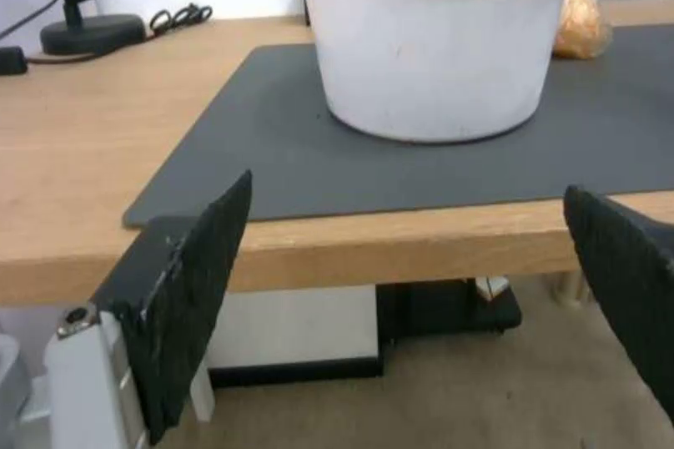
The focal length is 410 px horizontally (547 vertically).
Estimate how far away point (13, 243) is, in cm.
25.8
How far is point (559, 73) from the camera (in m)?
0.45
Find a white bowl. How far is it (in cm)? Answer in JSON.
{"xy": [435, 38], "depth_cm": 27.9}
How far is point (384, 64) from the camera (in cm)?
29.3
